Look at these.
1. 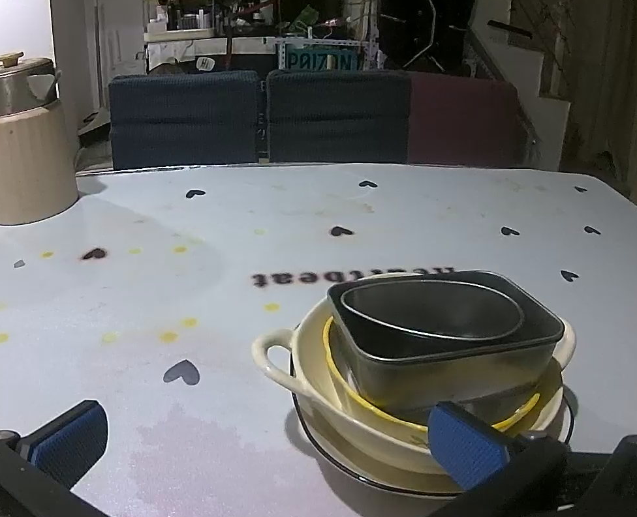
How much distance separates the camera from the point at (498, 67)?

approx. 7.0 feet

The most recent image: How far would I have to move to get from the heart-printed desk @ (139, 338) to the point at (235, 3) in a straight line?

approx. 6.6 feet

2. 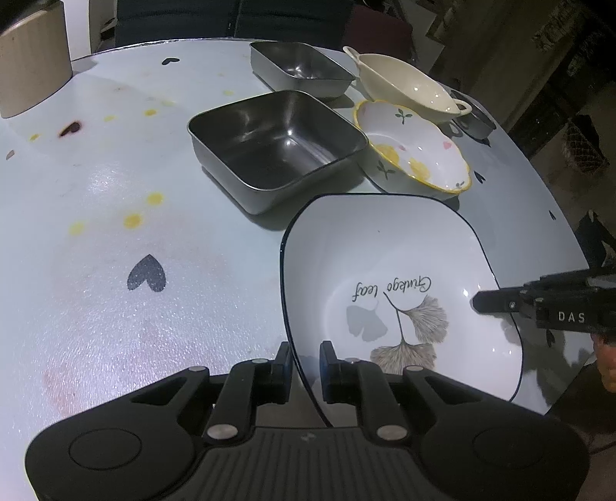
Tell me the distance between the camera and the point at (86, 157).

approx. 0.6 feet

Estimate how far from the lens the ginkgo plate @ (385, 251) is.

approx. 0.7 feet

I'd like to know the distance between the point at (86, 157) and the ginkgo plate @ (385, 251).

approx. 1.0 feet

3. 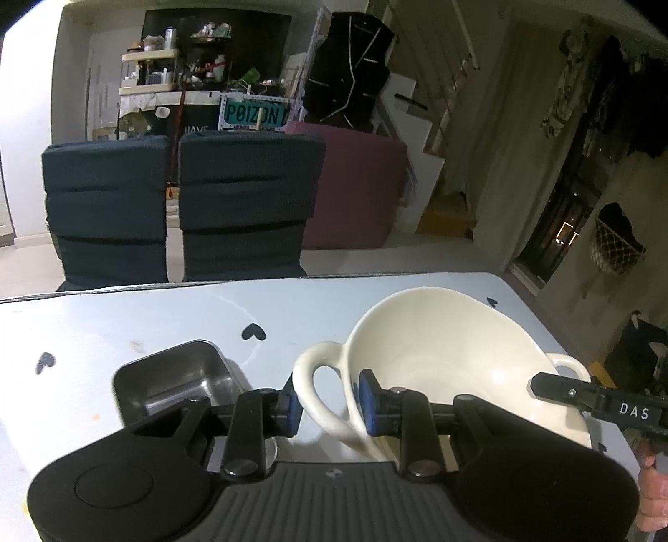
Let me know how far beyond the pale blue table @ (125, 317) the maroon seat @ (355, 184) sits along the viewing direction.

approx. 4.5 feet

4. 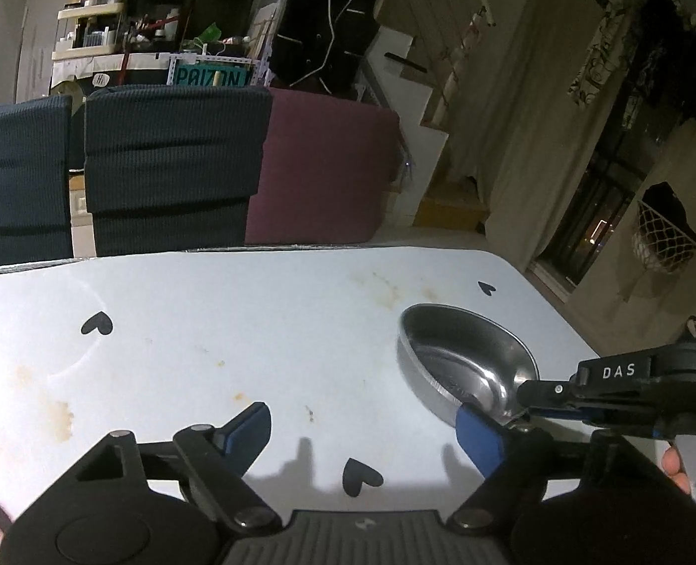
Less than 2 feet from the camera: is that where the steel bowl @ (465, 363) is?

yes

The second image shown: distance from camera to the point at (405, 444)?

approx. 0.2 feet

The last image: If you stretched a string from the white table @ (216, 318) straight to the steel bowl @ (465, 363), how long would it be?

approx. 0.7 feet

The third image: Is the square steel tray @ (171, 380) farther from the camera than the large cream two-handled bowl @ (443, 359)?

yes

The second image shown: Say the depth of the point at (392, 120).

approx. 1.0 feet

